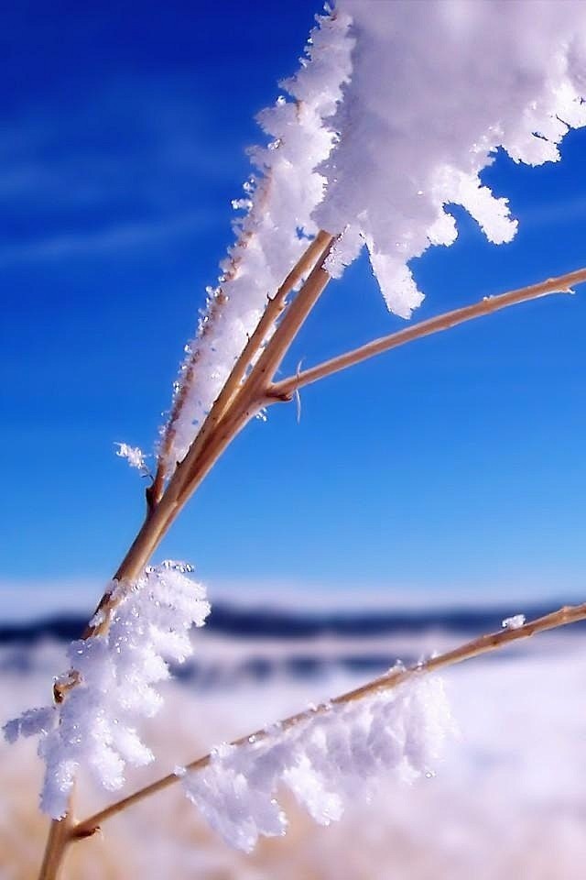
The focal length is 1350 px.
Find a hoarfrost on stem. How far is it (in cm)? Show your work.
Location: (321, 761)
Opposite edges: (200, 808), (448, 711)
Size in the image = sqrt((448 - 200)**2 + (808 - 711)**2) = 266 px
Actual size ~ 3.4 cm
Depth = focal length * actual size / size in the image = 1350 * 3.4 / 266 = 17.3 cm
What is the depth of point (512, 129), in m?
0.154
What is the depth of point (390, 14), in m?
0.151
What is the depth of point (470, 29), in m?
0.150
